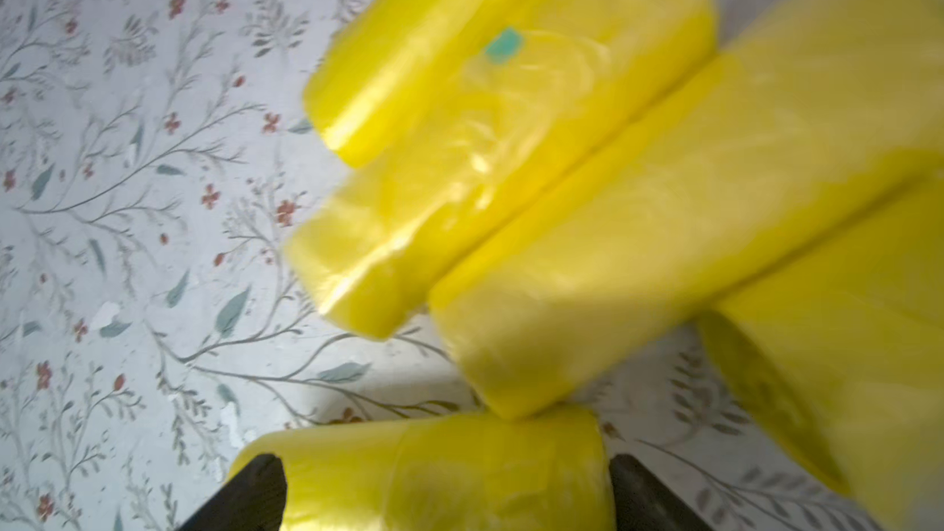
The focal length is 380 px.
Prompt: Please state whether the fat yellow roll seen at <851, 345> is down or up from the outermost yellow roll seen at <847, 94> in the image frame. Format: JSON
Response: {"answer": "down"}

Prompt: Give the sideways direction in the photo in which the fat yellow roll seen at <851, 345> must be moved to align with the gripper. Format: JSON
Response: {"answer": "left"}

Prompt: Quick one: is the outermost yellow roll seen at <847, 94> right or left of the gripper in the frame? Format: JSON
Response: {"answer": "right"}

